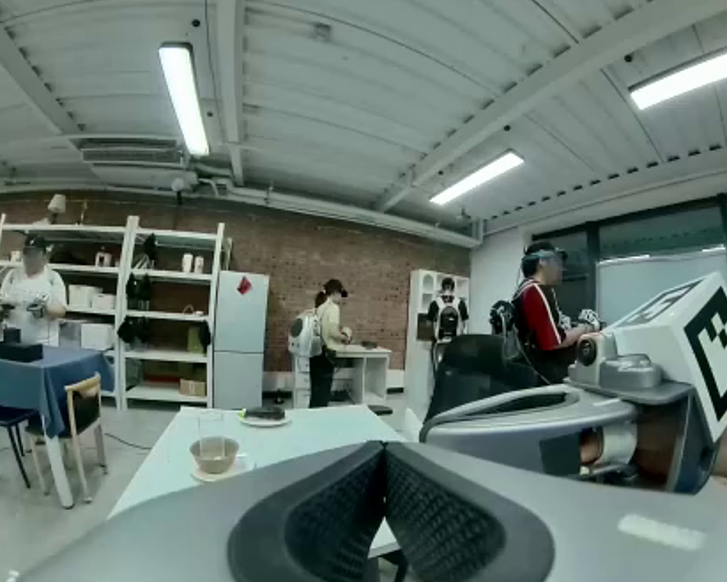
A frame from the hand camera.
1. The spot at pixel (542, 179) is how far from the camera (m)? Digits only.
2.69
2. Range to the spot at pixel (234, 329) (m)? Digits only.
2.62
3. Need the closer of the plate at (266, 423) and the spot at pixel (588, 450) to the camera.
spot at pixel (588, 450)
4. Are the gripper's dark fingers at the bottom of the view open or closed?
Closed, or nearly so
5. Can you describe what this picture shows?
A wide-angle view from a gripper shows a room with several people at work, shelves, a fridge, and a pale table holding a bowl and a plate.
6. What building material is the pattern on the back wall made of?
Brick
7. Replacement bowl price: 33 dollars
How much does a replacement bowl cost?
33 dollars
